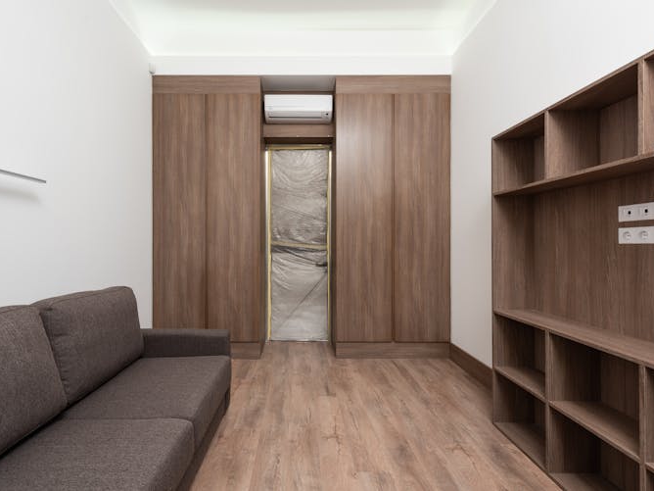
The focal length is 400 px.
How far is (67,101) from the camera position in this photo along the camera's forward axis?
7.70 ft

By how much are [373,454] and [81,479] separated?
1.49 m

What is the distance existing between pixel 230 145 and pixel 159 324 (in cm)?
191

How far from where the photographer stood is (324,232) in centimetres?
462

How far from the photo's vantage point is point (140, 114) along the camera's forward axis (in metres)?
3.56

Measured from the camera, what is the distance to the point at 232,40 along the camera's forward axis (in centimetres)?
399

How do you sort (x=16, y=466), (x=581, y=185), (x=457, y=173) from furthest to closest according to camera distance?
(x=457, y=173)
(x=581, y=185)
(x=16, y=466)

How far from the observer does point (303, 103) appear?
13.5 ft

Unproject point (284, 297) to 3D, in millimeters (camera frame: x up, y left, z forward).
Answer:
(-608, 503, 4632)

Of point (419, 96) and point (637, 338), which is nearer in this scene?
point (637, 338)

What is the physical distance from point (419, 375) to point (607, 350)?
201 centimetres

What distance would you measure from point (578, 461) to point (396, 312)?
6.85ft

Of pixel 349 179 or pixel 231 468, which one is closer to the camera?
pixel 231 468

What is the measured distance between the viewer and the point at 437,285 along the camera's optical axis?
4001mm

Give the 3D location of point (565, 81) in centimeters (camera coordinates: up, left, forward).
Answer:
(93, -135, 231)

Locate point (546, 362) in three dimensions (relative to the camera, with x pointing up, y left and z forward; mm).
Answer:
(-579, -1090, 2016)

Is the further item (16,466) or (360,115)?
(360,115)

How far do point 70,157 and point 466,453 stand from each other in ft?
9.49

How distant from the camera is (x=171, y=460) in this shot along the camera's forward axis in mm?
1353

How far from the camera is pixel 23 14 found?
6.43ft

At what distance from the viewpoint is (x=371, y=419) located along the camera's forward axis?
2.60 metres

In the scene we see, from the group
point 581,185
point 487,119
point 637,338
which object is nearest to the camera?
point 637,338

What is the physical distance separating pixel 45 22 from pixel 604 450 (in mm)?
3673
